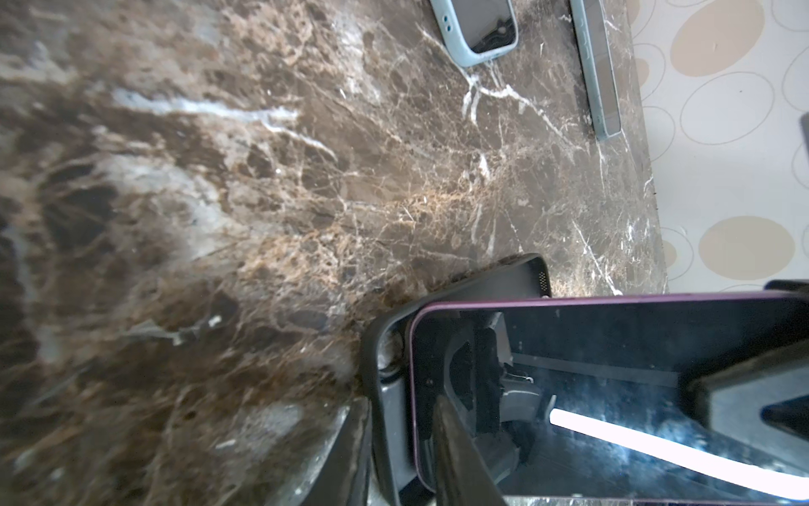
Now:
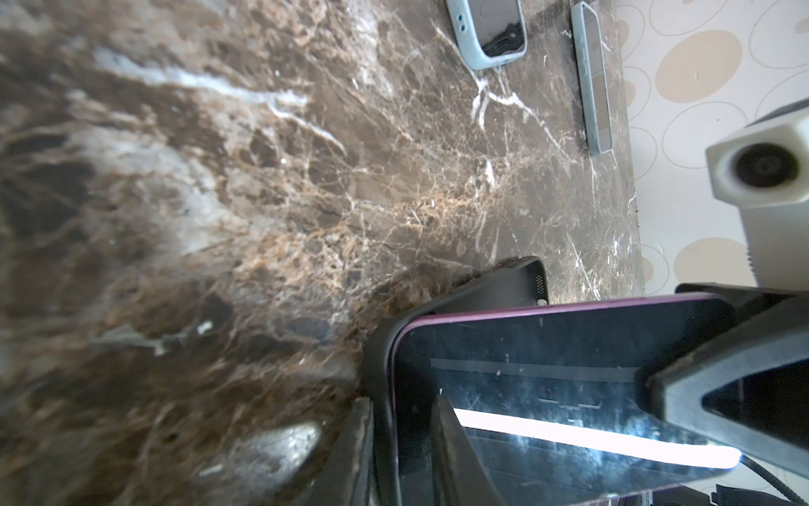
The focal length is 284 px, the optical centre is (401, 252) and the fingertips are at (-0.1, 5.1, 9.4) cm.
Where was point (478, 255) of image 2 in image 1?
[474, 247]
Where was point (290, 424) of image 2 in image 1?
[295, 406]
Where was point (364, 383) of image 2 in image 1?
[361, 371]
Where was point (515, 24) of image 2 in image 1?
[504, 18]
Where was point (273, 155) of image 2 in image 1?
[269, 167]
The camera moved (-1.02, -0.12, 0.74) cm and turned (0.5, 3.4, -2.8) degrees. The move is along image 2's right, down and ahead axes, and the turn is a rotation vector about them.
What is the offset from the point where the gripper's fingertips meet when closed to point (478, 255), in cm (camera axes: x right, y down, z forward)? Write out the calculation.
Match in image 1: (474, 247)
Lens distortion: small
With the camera's turn undone = (474, 247) rotated by (-0.5, -3.4, 2.8) degrees = (456, 253)
Parallax in x = 456 - 478 = -22 px
Pixels from centre = 456 - 401 = 55 px
Depth = (focal length * move right - pixels from centre * move ahead) / parallax = (284 * (-1.02) - 55 * 0.74) / (-22) = (-289.68 - 40.7) / (-22) = -330.38 / (-22) = 15.0 cm
Right of the camera = (x - centre x) * depth / focal length = (478 - 401) * 15.0 / 284 = 4.1 cm
Down from the camera = (y - centre y) * depth / focal length = (255 - 252) * 15.0 / 284 = 0.2 cm
From the fingertips = (right, down, depth) - fingertips = (4.1, 0.2, 15.0) - (-0.1, 5.1, 9.4) = (4.2, -4.9, 5.6) cm
If I closed now, would that point be between the fingertips? no
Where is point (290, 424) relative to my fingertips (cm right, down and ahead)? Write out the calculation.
Match in image 1: (295, 406)
Lens distortion: small
With the camera's turn undone = (295, 406) rotated by (-0.5, -3.4, 2.8) degrees = (267, 407)
Parallax in x = 267 - 290 = -23 px
Pixels from centre = 267 - 401 = -134 px
Depth = (focal length * move right - pixels from centre * move ahead) / parallax = (284 * (-1.02) - (-134) * 0.74) / (-23) = (-289.68 - (-99.16)) / (-23) = -190.52 / (-23) = 8.3 cm
Right of the camera ~ -3.2 cm
Down from the camera ~ 4.7 cm
From the fingertips = (right, down, depth) - fingertips = (-3.2, 4.7, 8.3) - (-0.1, 5.1, 9.4) = (-3.1, -0.4, -1.1) cm
If I closed now, would that point be between the fingertips? maybe
